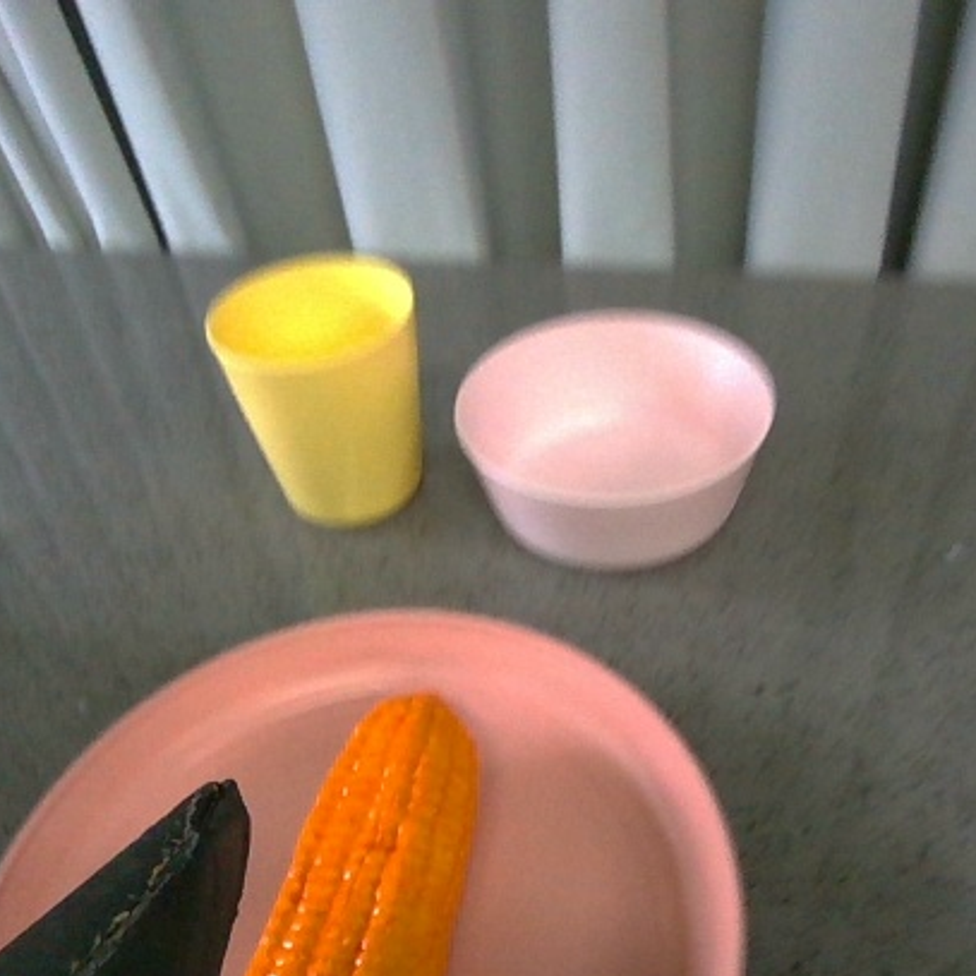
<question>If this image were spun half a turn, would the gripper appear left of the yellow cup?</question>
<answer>yes</answer>
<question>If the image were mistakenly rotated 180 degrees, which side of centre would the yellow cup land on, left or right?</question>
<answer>right</answer>
